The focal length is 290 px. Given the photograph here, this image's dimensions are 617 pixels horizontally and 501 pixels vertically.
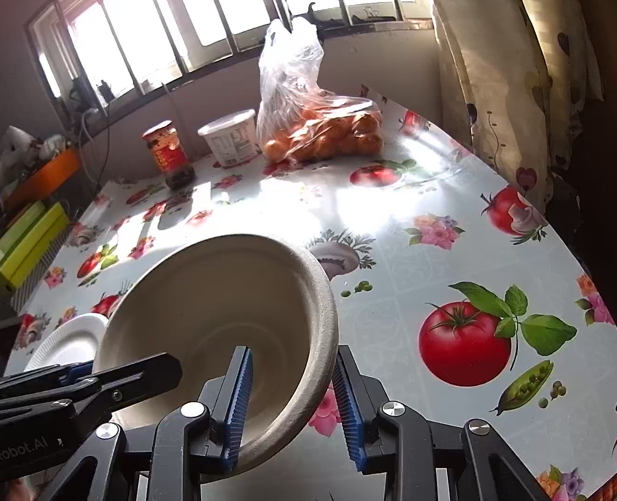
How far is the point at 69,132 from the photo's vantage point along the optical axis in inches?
23.64

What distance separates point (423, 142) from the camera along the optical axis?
0.40 meters

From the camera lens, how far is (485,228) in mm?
247

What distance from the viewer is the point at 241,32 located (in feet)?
1.88

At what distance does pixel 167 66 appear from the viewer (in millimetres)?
590

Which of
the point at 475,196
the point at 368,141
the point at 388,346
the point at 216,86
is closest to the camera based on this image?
the point at 388,346

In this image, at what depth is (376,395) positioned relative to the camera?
0.08 metres

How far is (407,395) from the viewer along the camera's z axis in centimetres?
15.5

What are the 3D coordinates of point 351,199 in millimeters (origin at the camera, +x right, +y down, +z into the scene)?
(52, -61, 338)

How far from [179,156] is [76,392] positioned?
533 mm

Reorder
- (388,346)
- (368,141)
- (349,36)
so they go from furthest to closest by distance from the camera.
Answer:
(349,36)
(368,141)
(388,346)

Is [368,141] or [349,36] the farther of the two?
[349,36]

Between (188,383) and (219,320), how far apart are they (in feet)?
0.14

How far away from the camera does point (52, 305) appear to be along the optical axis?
35.1 centimetres

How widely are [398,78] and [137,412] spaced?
78.2 cm

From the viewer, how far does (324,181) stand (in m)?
0.39

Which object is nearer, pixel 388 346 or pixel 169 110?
pixel 388 346

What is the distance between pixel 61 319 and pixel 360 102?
589 mm

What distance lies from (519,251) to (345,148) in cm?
29.8

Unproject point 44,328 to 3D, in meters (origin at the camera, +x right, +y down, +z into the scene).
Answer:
(-0.427, 0.114, 0.309)

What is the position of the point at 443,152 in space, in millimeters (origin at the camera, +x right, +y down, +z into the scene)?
(189, -139, 357)

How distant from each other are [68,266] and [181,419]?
580 mm

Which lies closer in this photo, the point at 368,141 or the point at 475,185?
the point at 475,185
